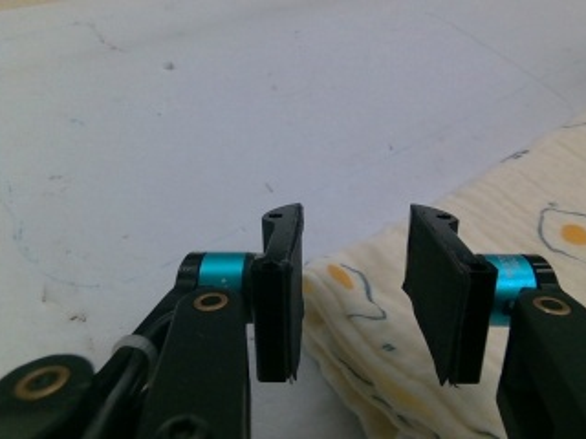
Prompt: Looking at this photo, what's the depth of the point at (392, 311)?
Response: approx. 9.6 cm

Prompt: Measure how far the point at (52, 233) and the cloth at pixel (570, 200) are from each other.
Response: approx. 20.0 cm

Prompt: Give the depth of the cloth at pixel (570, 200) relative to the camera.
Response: approx. 15.1 cm

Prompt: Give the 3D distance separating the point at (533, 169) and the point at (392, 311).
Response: approx. 11.2 cm

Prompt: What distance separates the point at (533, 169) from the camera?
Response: approx. 16.3 cm

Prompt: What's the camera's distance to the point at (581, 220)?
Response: approx. 14.4 cm

